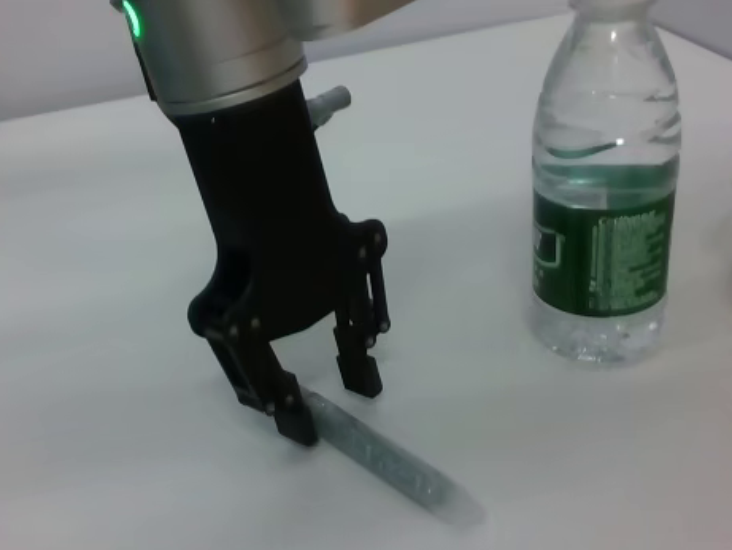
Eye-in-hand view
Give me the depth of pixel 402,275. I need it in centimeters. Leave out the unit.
53.3
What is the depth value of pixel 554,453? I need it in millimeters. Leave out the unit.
398
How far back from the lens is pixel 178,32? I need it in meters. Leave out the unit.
0.314
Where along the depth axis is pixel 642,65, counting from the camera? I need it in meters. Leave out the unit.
0.385
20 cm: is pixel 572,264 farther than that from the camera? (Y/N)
Y
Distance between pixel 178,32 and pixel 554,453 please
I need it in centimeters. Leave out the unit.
22.2
